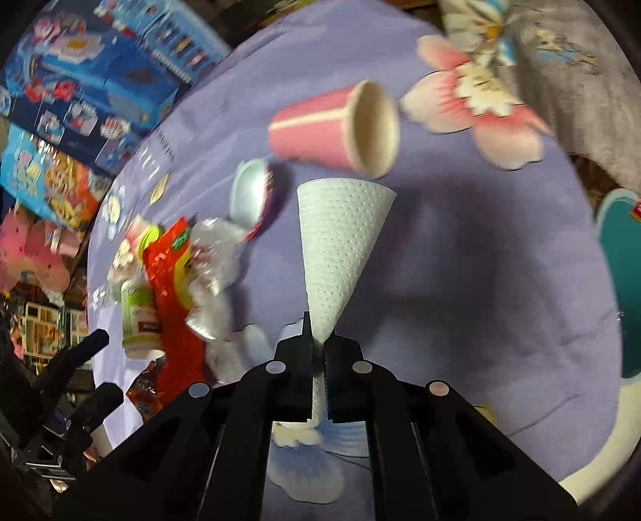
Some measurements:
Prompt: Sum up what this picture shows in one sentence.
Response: A black gripper holds a white, textured piece of paper above a purple flowered tablecloth with a tipped-over pink cup and some packaging on it.

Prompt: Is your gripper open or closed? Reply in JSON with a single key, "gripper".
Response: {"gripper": "closed"}

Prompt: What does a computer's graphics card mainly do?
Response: It processes and renders the images shown on the screen.

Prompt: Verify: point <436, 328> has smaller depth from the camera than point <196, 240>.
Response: yes

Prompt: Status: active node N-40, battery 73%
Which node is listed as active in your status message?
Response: N-40

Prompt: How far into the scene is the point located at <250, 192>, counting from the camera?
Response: Close to 20.9 cm.

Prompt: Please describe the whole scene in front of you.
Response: My black gripper is holding a piece of white, textured paper over a round table covered with a purple cloth decorated with flowers. A pink paper cup lies on its side on the table, and to the left there is a cluster of items including a red wrapper, clear crumpled plastic and a small green and white container. Colourful boxes and other clutter surround the table.

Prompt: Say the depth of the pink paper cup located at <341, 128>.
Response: About 13.1 cm.

